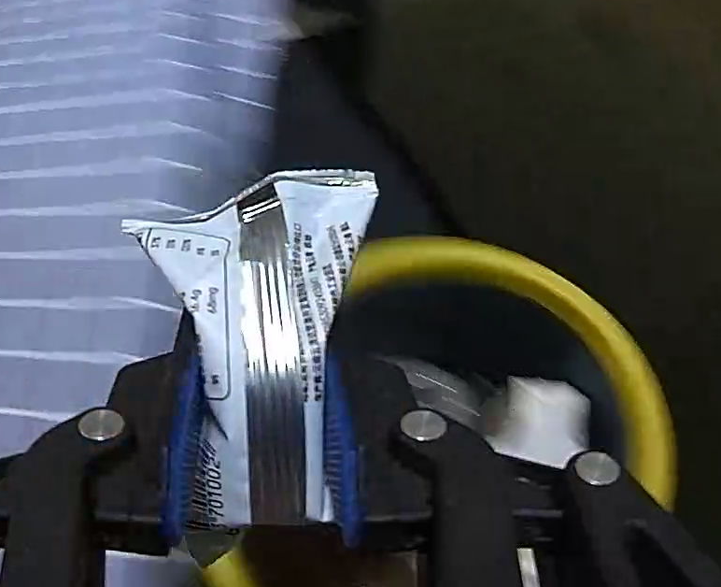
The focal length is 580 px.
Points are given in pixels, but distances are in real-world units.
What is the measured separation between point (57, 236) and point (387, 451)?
0.778ft

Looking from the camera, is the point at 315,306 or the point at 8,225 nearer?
the point at 315,306

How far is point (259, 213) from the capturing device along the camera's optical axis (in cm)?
11.9

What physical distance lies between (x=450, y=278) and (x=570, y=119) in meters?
0.428

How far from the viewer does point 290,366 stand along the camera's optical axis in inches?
4.24

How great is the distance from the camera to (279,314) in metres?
0.112

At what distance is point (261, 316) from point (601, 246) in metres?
0.658

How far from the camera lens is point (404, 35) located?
0.920m

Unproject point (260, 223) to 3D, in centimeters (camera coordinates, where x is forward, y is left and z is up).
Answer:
(11.8, 2.1, 1.5)

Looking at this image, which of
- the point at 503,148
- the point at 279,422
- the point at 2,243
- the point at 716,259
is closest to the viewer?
the point at 279,422

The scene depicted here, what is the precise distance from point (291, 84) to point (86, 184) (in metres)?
1.135

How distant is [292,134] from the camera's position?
1.235 m

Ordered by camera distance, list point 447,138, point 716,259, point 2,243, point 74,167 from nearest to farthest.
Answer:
point 2,243, point 74,167, point 716,259, point 447,138

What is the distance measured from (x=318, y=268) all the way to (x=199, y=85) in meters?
0.249

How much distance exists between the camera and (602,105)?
574mm

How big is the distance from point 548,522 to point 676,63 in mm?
522

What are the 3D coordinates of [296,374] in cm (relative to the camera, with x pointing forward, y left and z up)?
(10.7, 1.2, -1.5)

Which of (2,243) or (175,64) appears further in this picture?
(175,64)

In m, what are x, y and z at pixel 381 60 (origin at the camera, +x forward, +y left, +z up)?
(1.047, -0.050, 0.445)

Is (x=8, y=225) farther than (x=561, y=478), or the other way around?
(x=8, y=225)

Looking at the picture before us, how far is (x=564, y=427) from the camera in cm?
28.9

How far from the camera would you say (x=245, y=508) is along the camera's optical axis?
0.098m

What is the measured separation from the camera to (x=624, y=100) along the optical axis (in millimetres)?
540
